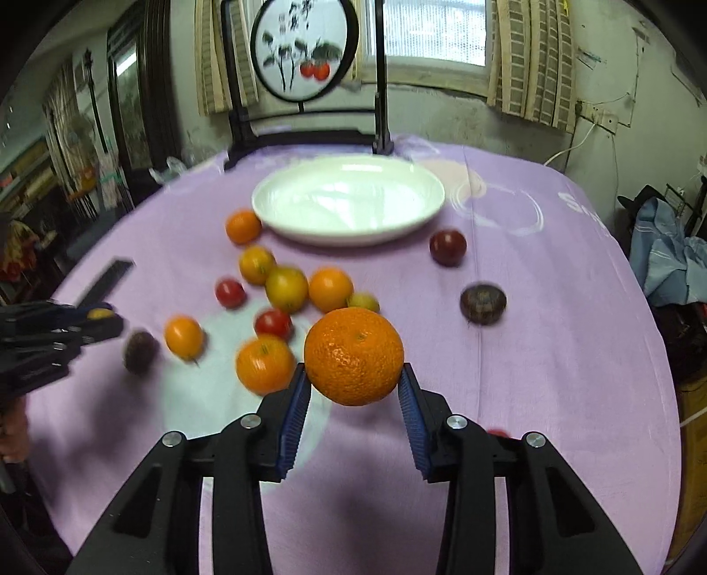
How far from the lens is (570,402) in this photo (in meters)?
0.156

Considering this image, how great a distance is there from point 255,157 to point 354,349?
62.6 centimetres

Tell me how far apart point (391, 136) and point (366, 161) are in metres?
0.232

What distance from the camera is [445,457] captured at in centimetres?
6.4

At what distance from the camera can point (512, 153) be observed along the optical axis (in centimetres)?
86.1

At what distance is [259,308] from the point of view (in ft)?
0.793

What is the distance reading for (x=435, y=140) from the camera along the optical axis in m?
0.953

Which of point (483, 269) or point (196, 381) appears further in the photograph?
point (483, 269)

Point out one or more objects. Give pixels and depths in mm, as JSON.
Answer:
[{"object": "large dimpled orange tangerine", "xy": [355, 356], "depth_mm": 108}]

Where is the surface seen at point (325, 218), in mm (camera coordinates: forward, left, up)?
(331, 37, 104)

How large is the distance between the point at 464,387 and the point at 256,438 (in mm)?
159

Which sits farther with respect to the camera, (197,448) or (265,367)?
(265,367)

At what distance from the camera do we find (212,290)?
0.856ft

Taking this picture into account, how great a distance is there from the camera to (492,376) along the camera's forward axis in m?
0.185

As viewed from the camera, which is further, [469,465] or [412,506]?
[412,506]

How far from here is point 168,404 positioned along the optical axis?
174 millimetres

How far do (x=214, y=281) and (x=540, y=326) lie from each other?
1.094ft

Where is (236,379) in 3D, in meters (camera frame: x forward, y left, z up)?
(0.193, 0.093, -0.061)
